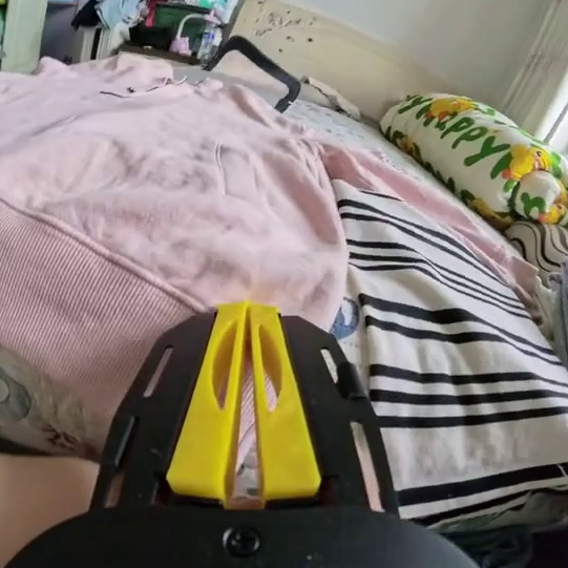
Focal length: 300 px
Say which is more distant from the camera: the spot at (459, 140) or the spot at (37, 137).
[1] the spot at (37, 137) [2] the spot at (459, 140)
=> 2
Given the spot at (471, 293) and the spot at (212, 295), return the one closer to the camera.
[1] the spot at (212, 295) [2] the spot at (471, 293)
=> 1
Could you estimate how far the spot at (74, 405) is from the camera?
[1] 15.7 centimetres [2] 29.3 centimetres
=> 1
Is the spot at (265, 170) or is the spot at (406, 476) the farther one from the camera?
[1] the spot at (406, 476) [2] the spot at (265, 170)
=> 2
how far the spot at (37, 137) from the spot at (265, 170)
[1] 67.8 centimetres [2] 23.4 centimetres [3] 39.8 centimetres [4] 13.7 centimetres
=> 2
